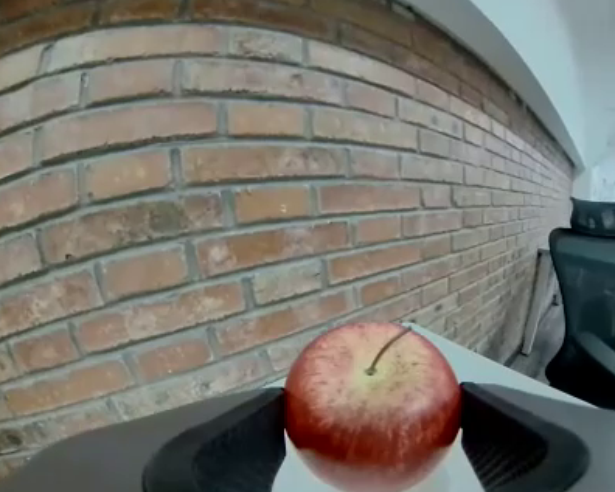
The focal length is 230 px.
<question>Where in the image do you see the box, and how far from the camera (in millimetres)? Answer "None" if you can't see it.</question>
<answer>None</answer>
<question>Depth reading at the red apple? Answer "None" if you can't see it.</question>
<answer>About 59mm from the camera.</answer>
